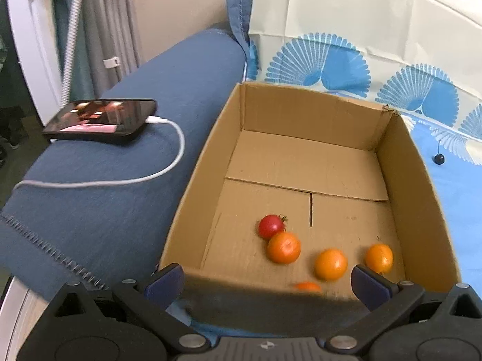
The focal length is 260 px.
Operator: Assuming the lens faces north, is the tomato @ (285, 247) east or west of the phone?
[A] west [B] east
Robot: B
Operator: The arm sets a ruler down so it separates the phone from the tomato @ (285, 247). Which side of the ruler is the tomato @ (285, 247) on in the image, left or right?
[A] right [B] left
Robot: A
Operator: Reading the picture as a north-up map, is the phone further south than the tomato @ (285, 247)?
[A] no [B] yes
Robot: A
